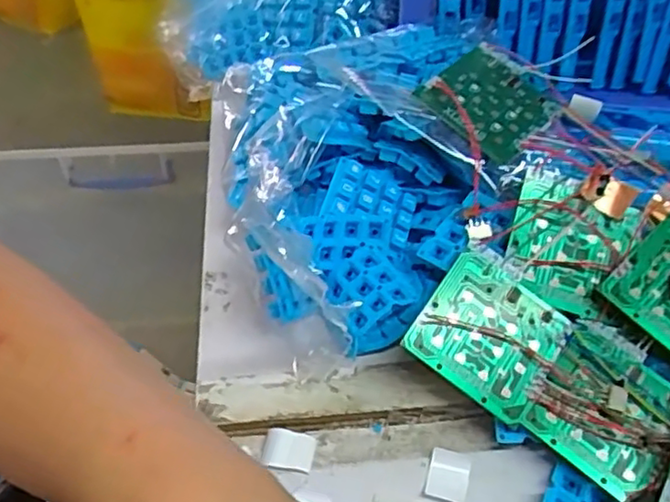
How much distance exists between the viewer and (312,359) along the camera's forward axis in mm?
368

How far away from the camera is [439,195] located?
418 millimetres

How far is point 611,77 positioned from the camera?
544 millimetres

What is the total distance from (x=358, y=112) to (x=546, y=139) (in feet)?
0.402

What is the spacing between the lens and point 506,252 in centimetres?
36.1

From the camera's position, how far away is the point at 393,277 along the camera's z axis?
1.215 feet

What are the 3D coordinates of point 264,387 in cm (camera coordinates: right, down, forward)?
(-3.9, 7.6, 36.3)

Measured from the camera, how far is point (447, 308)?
34.6 cm

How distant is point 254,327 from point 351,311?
0.224 feet

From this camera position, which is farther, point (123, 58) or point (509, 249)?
point (123, 58)

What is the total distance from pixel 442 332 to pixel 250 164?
0.176 meters

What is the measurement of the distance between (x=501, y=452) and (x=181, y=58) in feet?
1.368

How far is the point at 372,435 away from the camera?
356 mm

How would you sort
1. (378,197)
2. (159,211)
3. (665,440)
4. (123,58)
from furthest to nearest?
(123,58) > (159,211) > (378,197) > (665,440)

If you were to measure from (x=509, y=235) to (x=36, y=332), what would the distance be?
0.797 ft

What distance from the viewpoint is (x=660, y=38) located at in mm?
519

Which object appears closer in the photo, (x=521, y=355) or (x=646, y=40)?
(x=521, y=355)

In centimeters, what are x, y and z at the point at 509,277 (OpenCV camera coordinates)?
(9.5, 1.4, 35.6)

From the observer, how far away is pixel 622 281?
0.352 m

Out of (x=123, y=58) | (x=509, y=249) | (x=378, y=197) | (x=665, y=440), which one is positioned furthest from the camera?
(x=123, y=58)

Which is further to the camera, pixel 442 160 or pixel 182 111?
pixel 182 111

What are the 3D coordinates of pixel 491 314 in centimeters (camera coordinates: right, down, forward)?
(8.3, 3.4, 34.8)

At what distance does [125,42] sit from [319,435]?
4.827 feet
